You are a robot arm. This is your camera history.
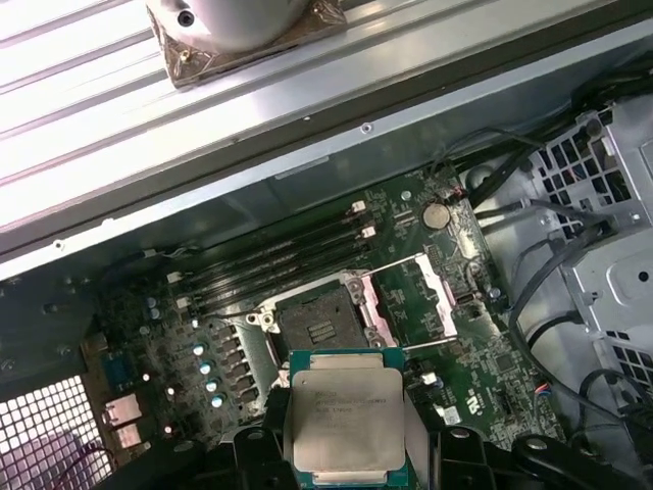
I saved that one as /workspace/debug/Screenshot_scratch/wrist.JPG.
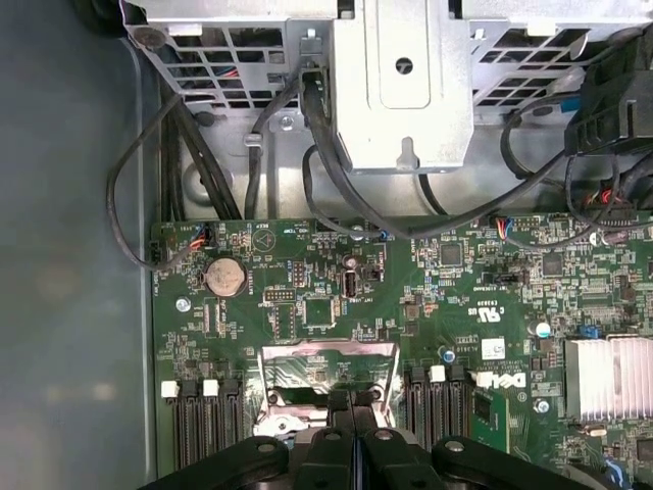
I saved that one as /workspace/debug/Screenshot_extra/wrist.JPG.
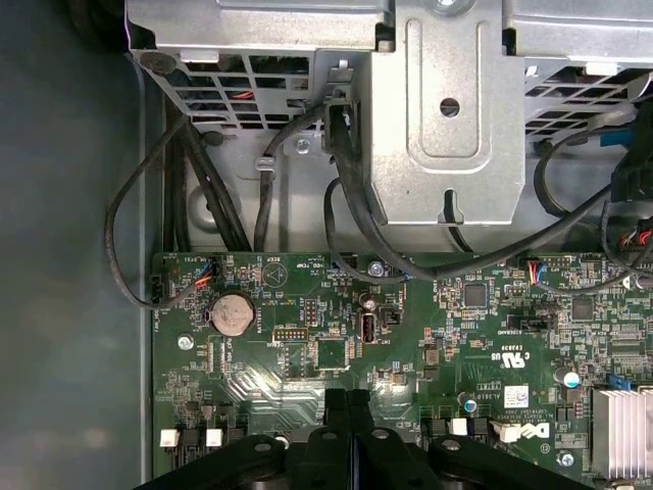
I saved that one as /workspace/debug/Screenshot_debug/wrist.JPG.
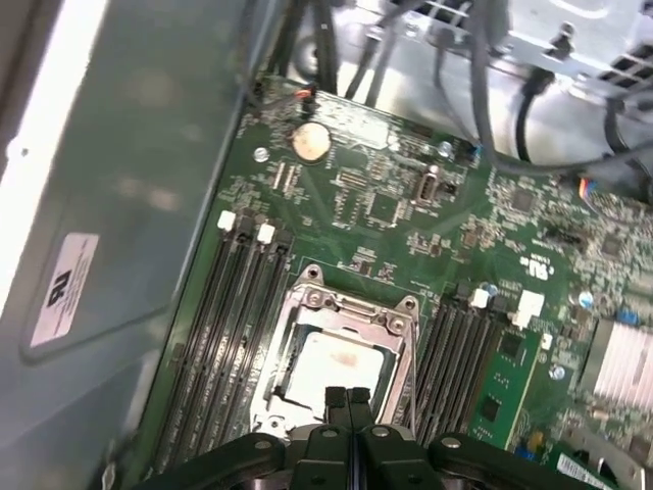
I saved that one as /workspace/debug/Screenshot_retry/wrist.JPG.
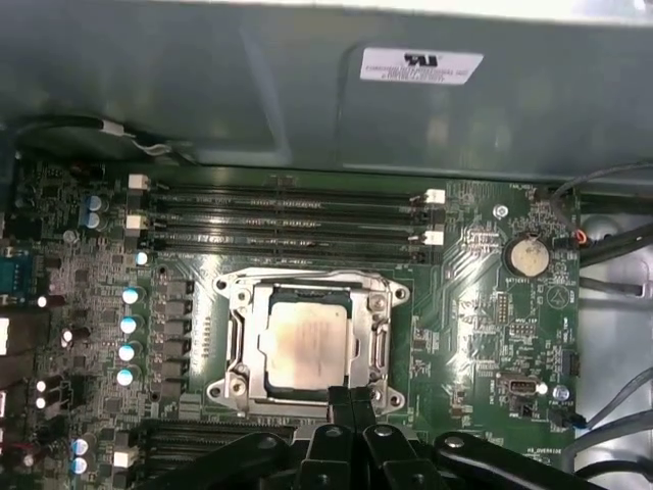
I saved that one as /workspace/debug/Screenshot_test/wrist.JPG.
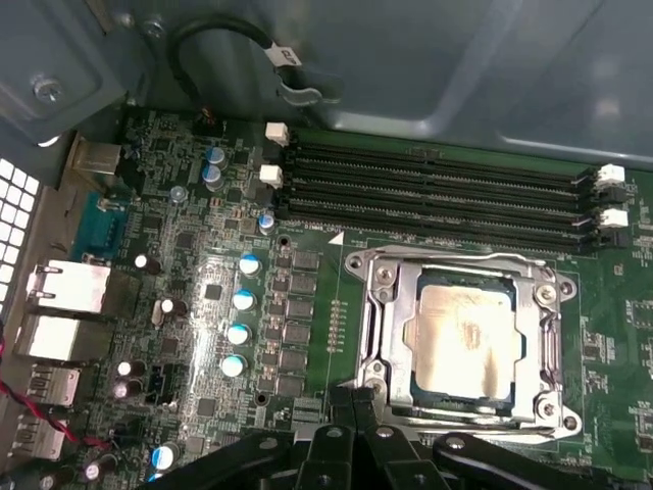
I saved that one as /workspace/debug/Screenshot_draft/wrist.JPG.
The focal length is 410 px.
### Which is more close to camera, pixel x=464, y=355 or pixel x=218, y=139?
I'd say pixel x=464, y=355.

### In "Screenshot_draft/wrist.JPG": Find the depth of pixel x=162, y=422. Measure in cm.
Close to 15.9 centimetres.

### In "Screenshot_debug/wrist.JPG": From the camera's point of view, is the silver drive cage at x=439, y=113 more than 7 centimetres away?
Yep

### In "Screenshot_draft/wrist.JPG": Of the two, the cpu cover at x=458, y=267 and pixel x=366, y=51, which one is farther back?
The cpu cover at x=458, y=267, it's more distant.

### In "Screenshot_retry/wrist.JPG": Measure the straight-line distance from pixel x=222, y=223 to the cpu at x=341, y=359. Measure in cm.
9.3 centimetres

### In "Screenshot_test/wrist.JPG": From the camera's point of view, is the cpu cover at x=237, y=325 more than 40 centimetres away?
Nope

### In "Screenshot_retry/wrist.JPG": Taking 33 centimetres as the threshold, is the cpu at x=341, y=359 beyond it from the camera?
Nope

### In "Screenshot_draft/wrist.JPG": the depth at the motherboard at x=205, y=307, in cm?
Roughly 17.0 centimetres from the viewpoint.

